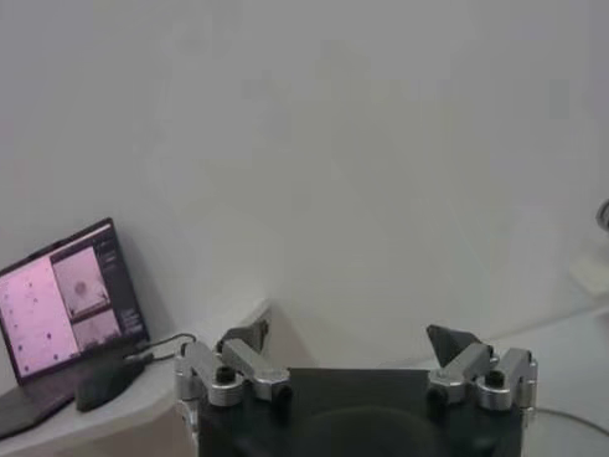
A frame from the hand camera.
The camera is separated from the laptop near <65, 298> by 87cm.
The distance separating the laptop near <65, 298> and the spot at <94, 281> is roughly 9cm.
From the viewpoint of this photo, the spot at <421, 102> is 63cm away.
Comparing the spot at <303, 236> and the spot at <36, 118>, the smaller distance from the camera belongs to the spot at <303, 236>.
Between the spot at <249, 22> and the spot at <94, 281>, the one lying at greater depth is the spot at <94, 281>.
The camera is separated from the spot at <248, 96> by 72cm.
